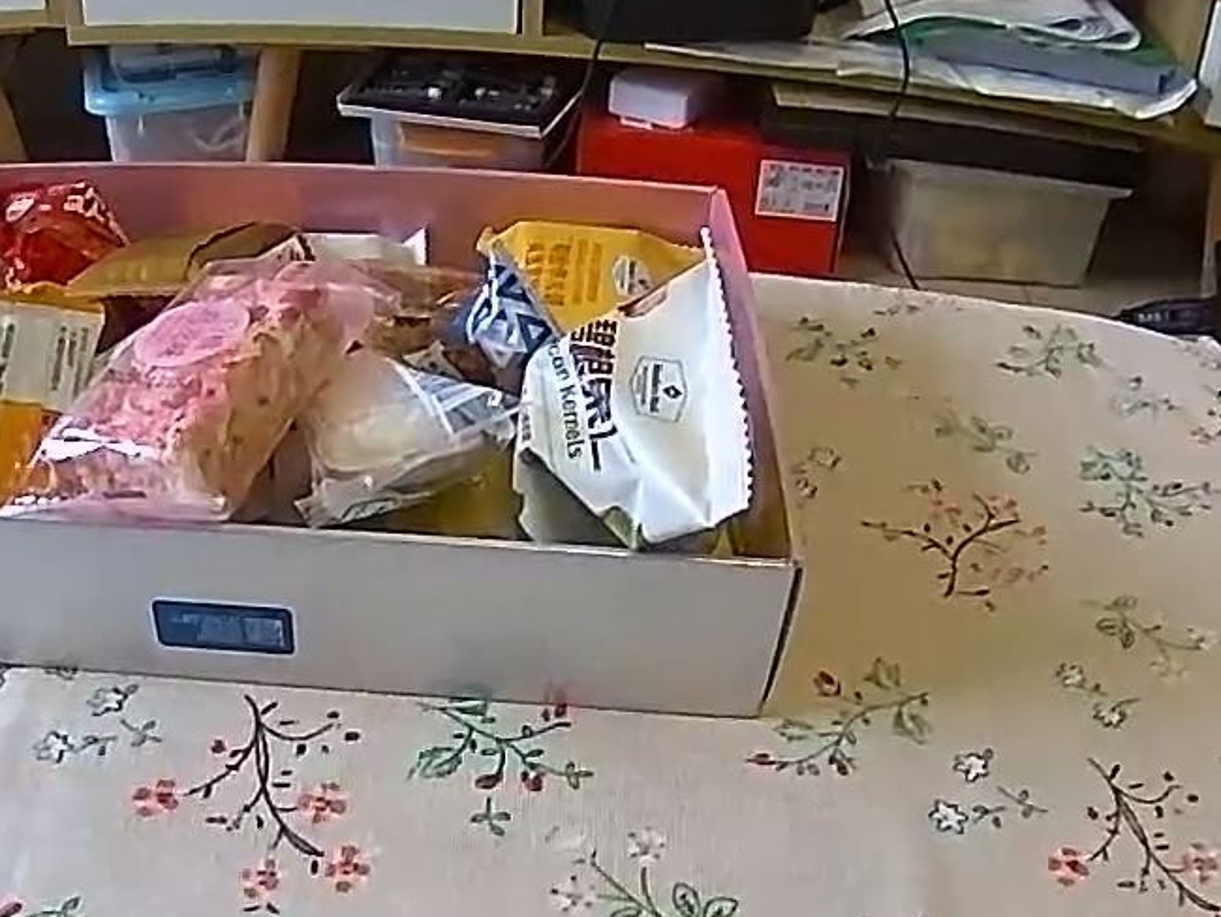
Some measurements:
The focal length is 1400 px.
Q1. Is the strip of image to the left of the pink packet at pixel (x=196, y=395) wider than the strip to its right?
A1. no

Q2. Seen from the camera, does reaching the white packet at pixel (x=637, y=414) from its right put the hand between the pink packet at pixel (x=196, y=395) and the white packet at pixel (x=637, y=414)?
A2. no

